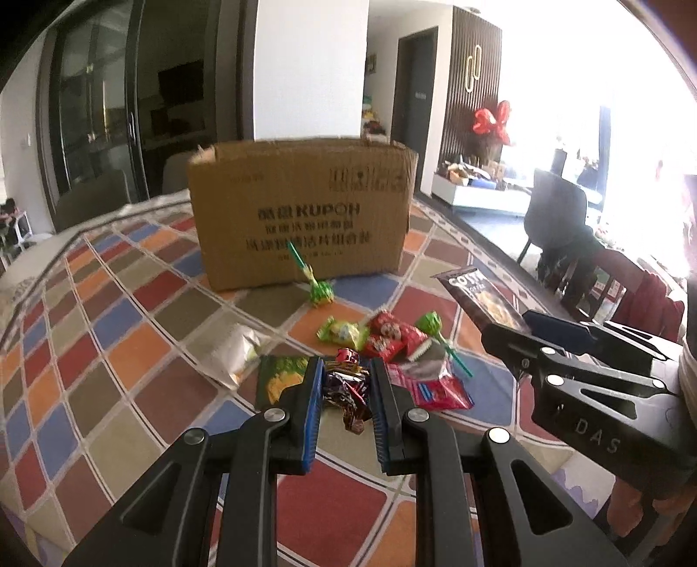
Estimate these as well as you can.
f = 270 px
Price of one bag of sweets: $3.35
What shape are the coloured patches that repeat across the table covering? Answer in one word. Diamonds
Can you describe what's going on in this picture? A black gripper holds a shiny wrapped item over a table with a colourful checked cover, where snacks, lollipops and a cardboard box sit, while another gripper on the right holds a dark packet.
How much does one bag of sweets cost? One bag of sweets costs $3.35.
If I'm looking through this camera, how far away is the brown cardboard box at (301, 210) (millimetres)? 251 mm
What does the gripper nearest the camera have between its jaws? A shiny, dark reddish wrapped item
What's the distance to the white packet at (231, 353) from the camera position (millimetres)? 196 mm
